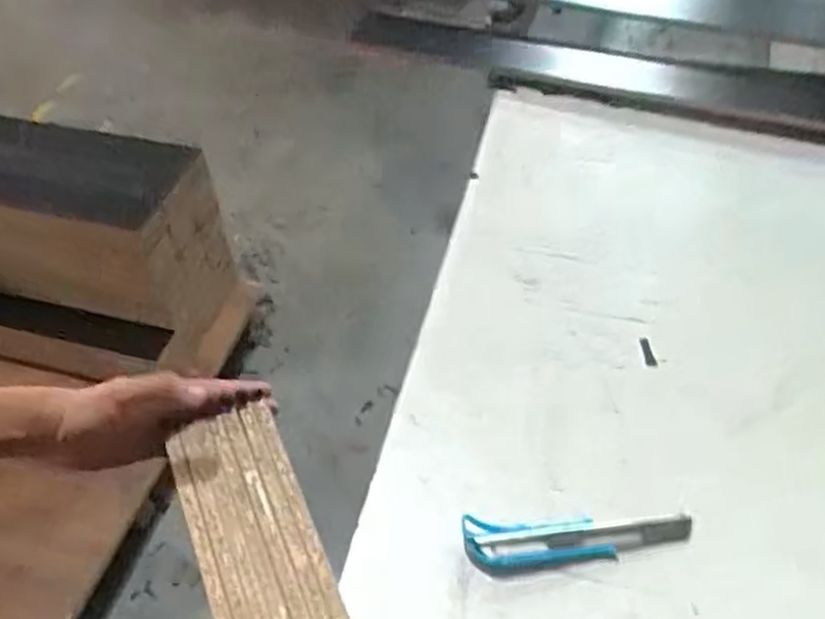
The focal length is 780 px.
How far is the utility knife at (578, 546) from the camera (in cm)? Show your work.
Edges: (462, 537), (689, 536)
Physical size parallel to the image plane ≈ 19.1 cm
Size in pixels = √((689 − 462)² + (537 − 536)²) = 227 px
Depth = focal length × physical size / size in pixels = 780 × 19.1 / 227 = 65.6 cm
